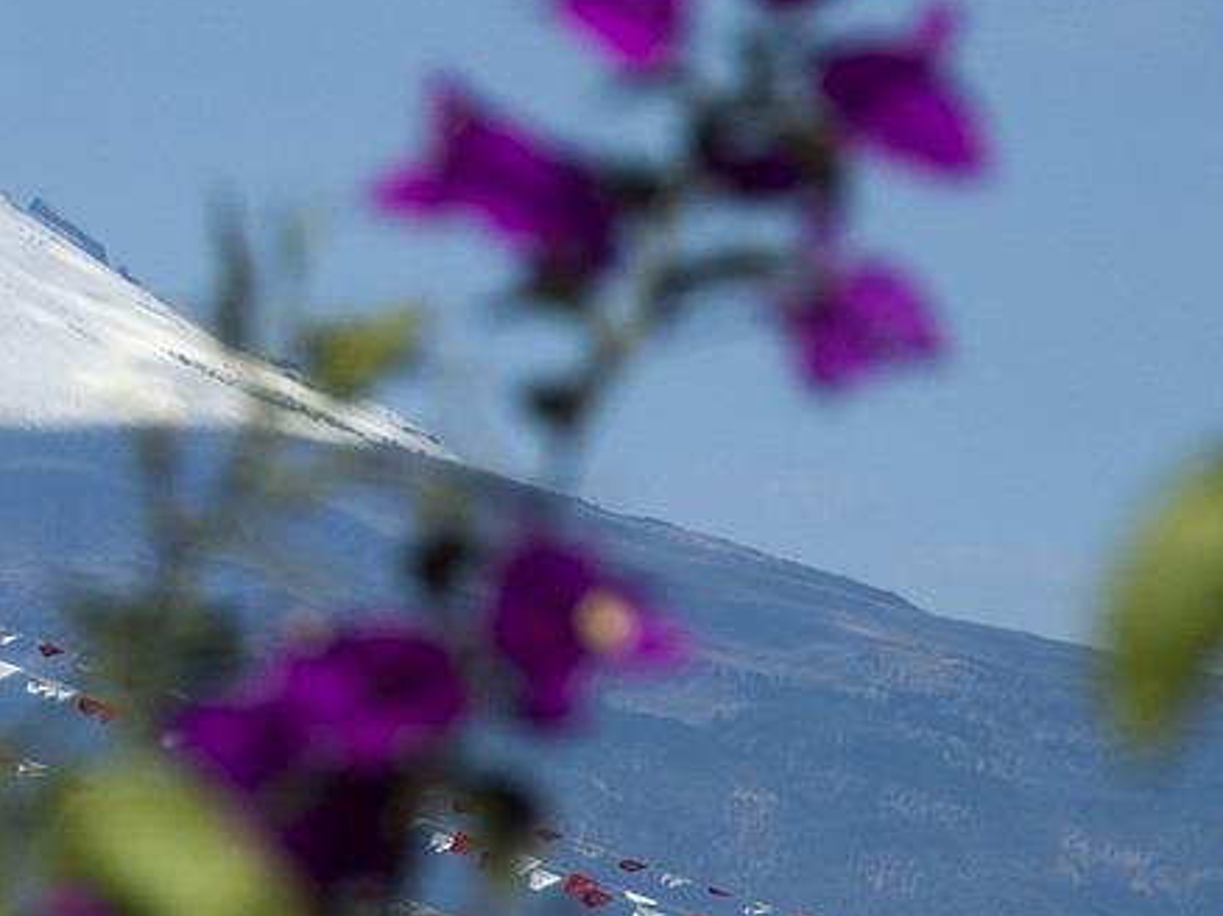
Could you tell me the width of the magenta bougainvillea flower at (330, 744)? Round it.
5 cm
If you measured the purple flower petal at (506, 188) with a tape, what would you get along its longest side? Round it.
4 cm
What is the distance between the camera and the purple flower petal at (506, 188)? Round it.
107 cm
